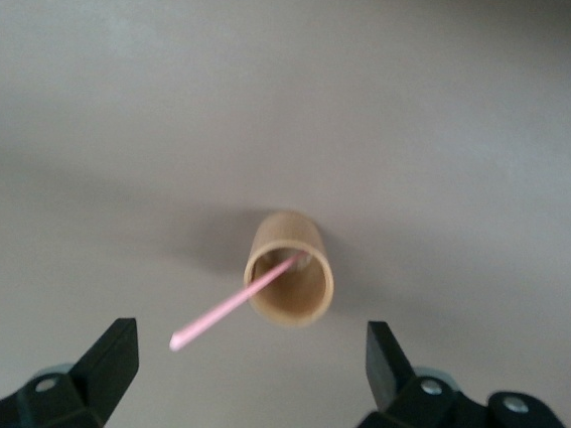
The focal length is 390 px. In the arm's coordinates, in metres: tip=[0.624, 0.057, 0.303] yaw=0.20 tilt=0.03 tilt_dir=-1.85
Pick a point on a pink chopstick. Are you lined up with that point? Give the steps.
Pink chopstick: pixel (181, 337)
Where the gripper would land: (273, 202)
Gap right in the image: about -0.064 m
Gap up in the image: about -0.069 m
Image right, in the arm's axes = (cos(yaw), sin(yaw)) = (cos(0.20), sin(0.20)) = (0.980, 0.199)
Image up, in the arm's axes = (-sin(yaw), cos(yaw)) = (-0.199, 0.980)
Move = gap right * image right + gap up * image up = -0.064 * (0.980, 0.199) + (-0.069) * (-0.199, 0.980) = (-0.049, -0.080) m
New position = tip + move = (0.624, 0.057) + (-0.049, -0.080) = (0.575, -0.023) m
Length of the move = sqrt((-0.049)^2 + (-0.080)^2) = 0.094 m
Lined up (within 0.02 m)? 0.094 >= 0.02, so no
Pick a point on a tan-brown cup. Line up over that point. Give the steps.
Tan-brown cup: pixel (297, 297)
Where the gripper would land: (273, 202)
Gap right in the image: about 0.026 m
Gap up in the image: about -0.087 m
Image right, in the arm's axes = (cos(yaw), sin(yaw)) = (cos(0.20), sin(0.20)) = (0.980, 0.199)
Image up, in the arm's axes = (-sin(yaw), cos(yaw)) = (-0.199, 0.980)
Move = gap right * image right + gap up * image up = 0.026 * (0.980, 0.199) + (-0.087) * (-0.199, 0.980) = (0.043, -0.080) m
New position = tip + move = (0.624, 0.057) + (0.043, -0.080) = (0.667, -0.023) m
Length of the move = sqrt(0.043^2 + (-0.080)^2) = 0.091 m
Lined up before the move (within 0.02 m)? 0.091 >= 0.02, so no
